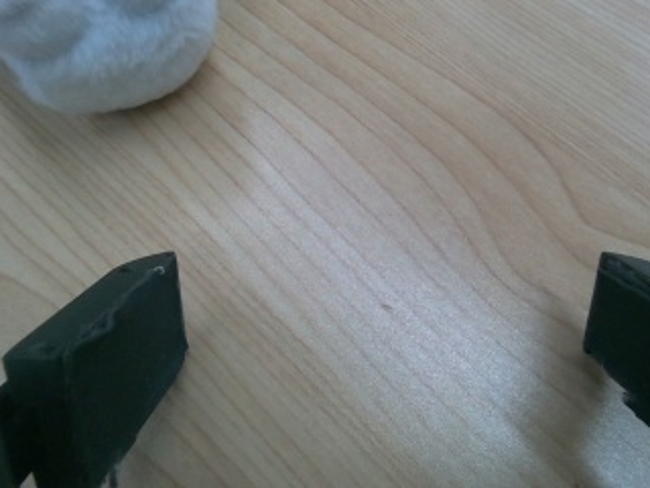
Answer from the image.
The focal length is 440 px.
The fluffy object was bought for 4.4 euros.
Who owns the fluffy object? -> The photo can't show who owns the fluffy object.
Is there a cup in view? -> No, there is no cup in view.
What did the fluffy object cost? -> 4.4 euros
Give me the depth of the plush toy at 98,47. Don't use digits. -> ten centimetres
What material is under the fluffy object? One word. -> Wood
